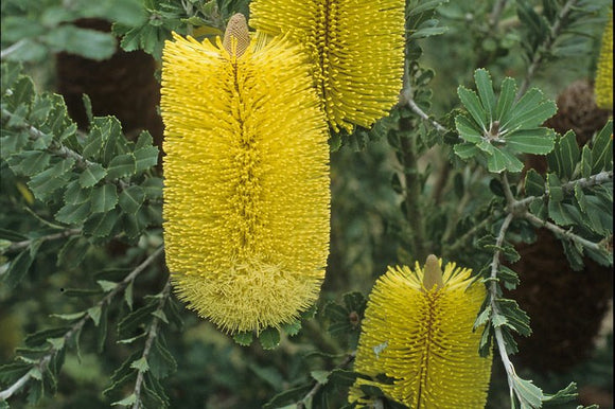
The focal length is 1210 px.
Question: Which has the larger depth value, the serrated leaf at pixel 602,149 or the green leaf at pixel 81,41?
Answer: serrated leaf

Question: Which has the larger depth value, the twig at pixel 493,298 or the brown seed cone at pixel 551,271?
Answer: brown seed cone

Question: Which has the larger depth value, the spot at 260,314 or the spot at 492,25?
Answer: spot at 492,25

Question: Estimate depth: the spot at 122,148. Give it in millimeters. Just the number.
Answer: 669

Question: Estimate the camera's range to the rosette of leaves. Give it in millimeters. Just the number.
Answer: 650

